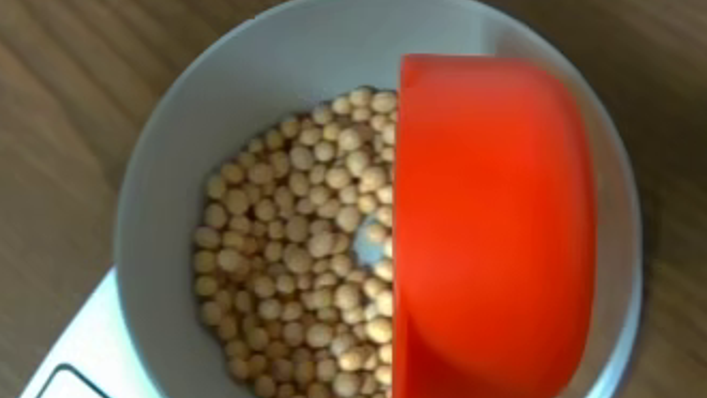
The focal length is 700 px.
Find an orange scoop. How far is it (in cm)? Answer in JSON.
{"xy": [493, 204], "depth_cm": 9.5}
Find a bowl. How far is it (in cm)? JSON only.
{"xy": [318, 46], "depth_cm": 17.8}
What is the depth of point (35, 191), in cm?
26.0
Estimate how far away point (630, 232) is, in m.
0.15
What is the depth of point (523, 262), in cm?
9.4
